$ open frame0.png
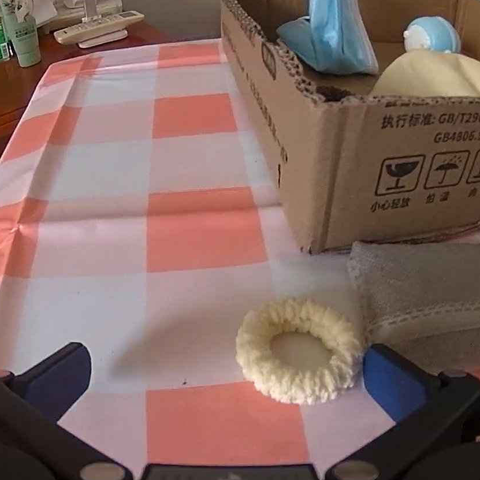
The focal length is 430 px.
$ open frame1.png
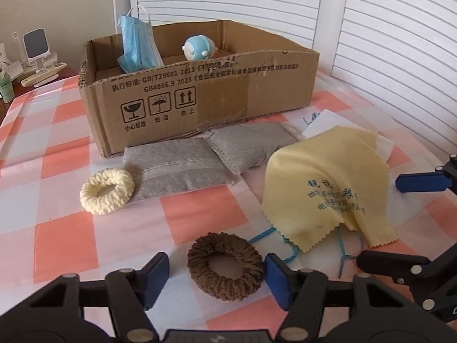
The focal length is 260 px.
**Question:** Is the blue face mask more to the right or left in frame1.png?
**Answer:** left

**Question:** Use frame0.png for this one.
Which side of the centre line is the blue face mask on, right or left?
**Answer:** right

